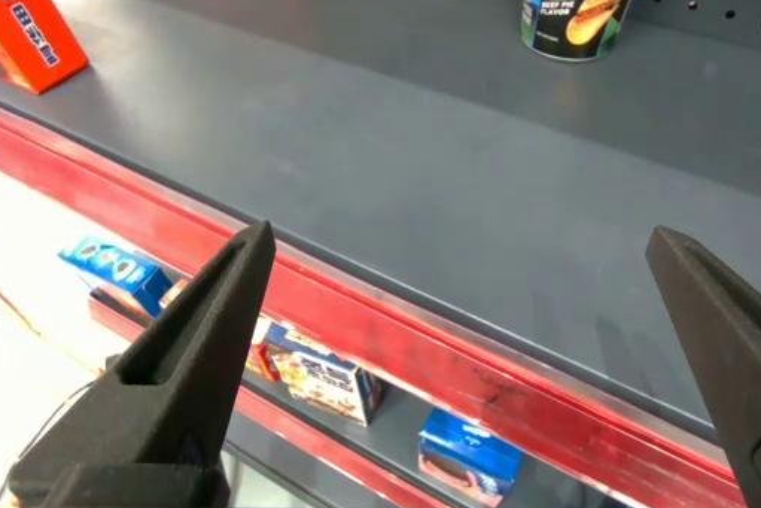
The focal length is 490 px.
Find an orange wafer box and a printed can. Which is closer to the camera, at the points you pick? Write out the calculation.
Orange wafer box: pixel (17, 43), depth ≈ 28.6 cm
Printed can: pixel (572, 15), depth ≈ 32.4 cm
Compare the depths: 28.6 < 32.4
Closer: orange wafer box
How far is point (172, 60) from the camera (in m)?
0.332
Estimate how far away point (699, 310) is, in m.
0.102
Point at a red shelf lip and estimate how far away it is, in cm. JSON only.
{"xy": [608, 443], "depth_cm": 20.5}
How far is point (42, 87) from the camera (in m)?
0.303
